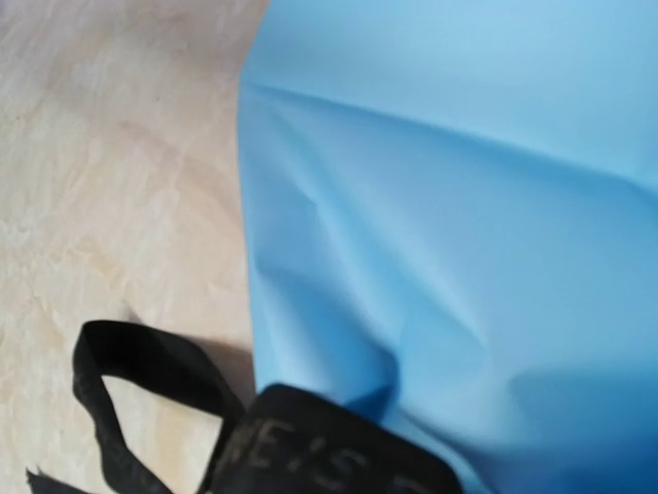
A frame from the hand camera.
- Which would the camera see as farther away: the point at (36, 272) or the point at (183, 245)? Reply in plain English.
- The point at (36, 272) is the farther one.
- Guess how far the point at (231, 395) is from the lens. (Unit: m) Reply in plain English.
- 0.174 metres, roughly.
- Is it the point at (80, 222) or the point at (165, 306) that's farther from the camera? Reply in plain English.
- The point at (80, 222) is the more distant one.
